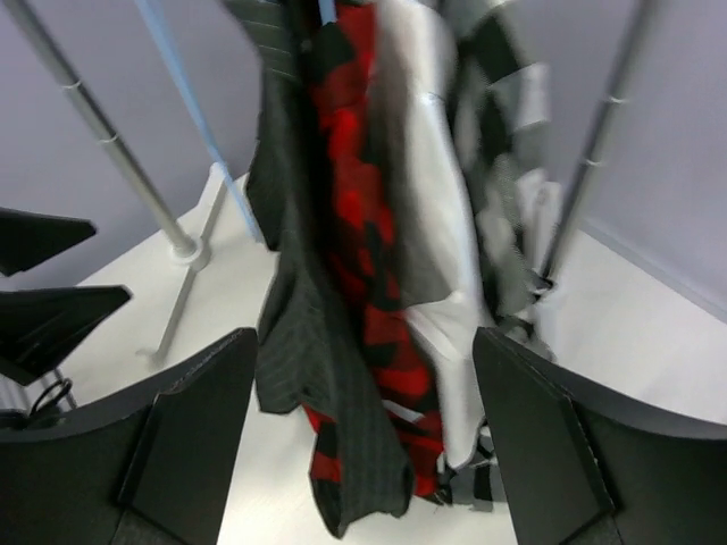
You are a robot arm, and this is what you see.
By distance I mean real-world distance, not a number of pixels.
Between point (x=501, y=151) and point (x=703, y=44), the distance is 14 inches.
The picture puts point (x=662, y=41) at a depth of 18 inches.
Of point (x=436, y=67) and point (x=703, y=44), the more distant from the viewpoint is point (x=703, y=44).
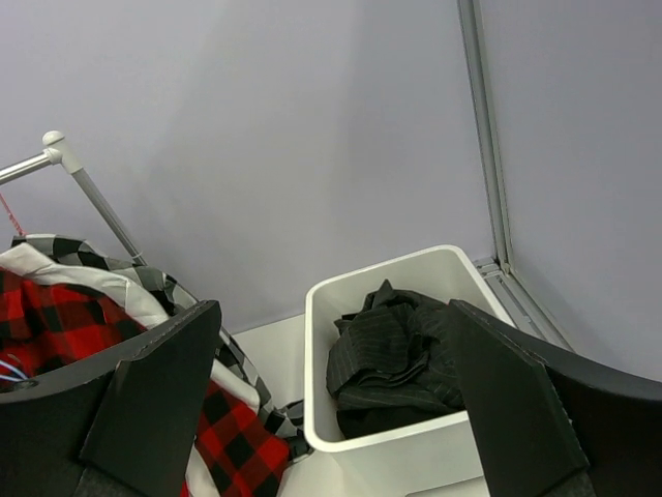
Between point (x=235, y=285) and point (x=568, y=374), the distance is 36 inches.
The picture puts point (x=621, y=298) at a depth of 20 inches.
Of point (x=357, y=241) and point (x=568, y=374), the more distant from the viewpoint is point (x=357, y=241).
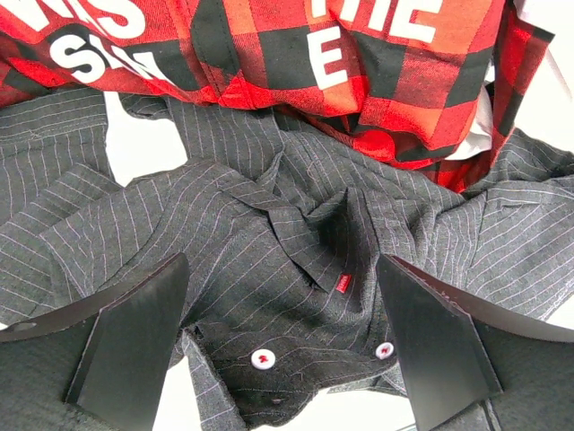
Between point (x=534, y=74) and point (x=470, y=280), the distance is 7 inches.
The picture puts point (x=109, y=221) at a depth of 10 inches.
Of point (x=98, y=332) and point (x=470, y=280), the more distant from the viewpoint is point (x=470, y=280).
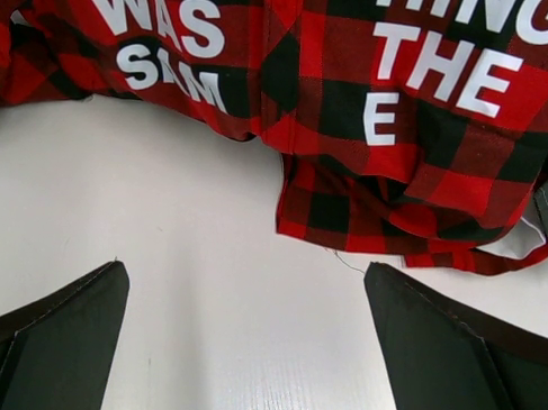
Between point (x=509, y=254) and point (x=24, y=265), the distance is 16 inches.
The picture puts point (x=509, y=254) at a depth of 16 inches.
Of point (x=378, y=146) and point (x=364, y=221), the more distant from the viewpoint is point (x=364, y=221).
